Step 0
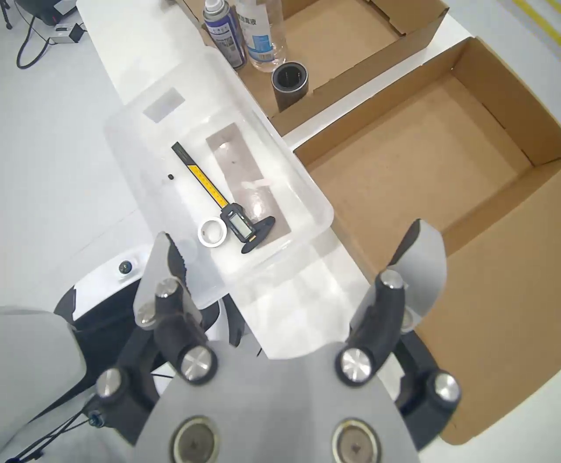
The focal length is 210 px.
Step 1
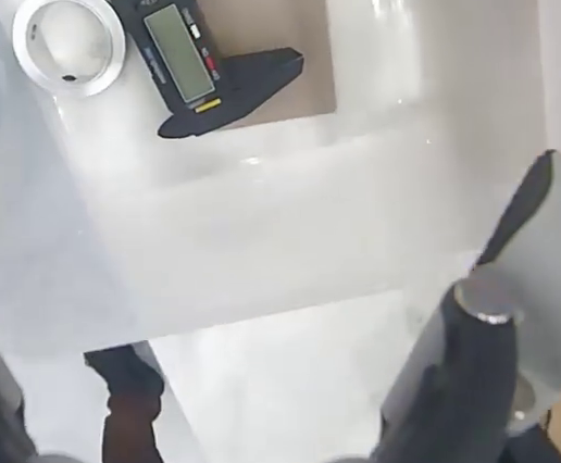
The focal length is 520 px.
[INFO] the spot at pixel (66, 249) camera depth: 23 cm
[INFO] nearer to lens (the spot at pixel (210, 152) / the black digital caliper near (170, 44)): the black digital caliper near (170, 44)
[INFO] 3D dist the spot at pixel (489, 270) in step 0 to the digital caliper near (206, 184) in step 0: 41 cm
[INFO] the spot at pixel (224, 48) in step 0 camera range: 33 cm
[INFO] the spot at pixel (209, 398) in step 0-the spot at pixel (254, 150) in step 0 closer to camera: the spot at pixel (209, 398) in step 0
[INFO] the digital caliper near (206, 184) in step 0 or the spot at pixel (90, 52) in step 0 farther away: the spot at pixel (90, 52) in step 0
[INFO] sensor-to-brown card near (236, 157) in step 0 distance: 35 cm
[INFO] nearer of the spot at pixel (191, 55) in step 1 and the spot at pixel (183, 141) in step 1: the spot at pixel (191, 55) in step 1
